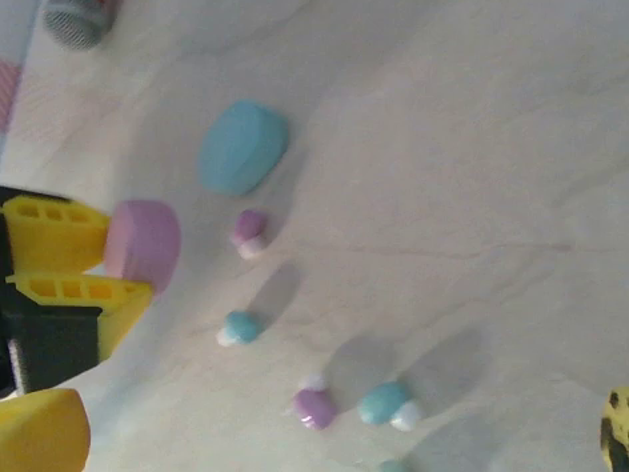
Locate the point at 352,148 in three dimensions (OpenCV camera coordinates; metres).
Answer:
(0.020, -0.045, 0.267)

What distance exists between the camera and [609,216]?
0.18 meters

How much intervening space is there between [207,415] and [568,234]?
8.96 inches

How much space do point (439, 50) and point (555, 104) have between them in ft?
0.21

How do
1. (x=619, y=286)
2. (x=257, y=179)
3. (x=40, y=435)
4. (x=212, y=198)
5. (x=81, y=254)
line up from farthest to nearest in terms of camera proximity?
1. (x=212, y=198)
2. (x=257, y=179)
3. (x=81, y=254)
4. (x=619, y=286)
5. (x=40, y=435)

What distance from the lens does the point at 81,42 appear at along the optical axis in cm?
45.5

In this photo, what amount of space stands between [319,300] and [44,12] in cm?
36.3

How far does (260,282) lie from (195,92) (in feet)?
0.50

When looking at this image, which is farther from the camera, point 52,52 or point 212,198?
point 52,52

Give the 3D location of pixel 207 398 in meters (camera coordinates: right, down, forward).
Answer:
(-0.064, 0.096, 0.318)

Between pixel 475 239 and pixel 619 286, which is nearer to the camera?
pixel 619 286

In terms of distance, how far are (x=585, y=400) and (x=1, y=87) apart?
0.71 metres

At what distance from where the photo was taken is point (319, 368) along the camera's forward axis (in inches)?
10.41

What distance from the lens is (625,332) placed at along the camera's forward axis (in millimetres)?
177

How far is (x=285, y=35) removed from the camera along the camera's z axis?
1.025 ft

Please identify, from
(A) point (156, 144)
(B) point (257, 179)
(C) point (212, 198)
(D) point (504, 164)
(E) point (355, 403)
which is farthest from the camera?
(A) point (156, 144)

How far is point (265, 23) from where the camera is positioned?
326 millimetres

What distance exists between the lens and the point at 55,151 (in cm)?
51.2

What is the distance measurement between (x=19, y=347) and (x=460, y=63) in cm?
22.6

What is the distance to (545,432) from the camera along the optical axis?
19.0 cm

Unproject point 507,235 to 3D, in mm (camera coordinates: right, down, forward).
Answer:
(78, 0, 208)

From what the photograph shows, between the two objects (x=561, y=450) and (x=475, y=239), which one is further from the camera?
(x=475, y=239)

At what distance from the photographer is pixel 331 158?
0.28m
